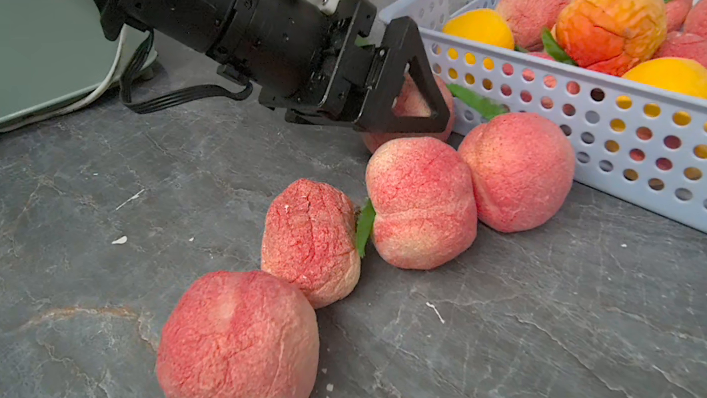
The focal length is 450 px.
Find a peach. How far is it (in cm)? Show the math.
Location: (236, 365)
Edge pixels: (157, 351), (318, 355)
Apparent size = sqrt((318 - 157)^2 + (355 - 351)^2) = 161 px
True size: about 6.9 cm
Depth = focal length * true size / apparent size = 450 * 6.9 / 161 = 19.3 cm
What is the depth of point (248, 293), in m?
0.199
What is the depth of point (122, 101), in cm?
47.4
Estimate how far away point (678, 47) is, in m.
0.312
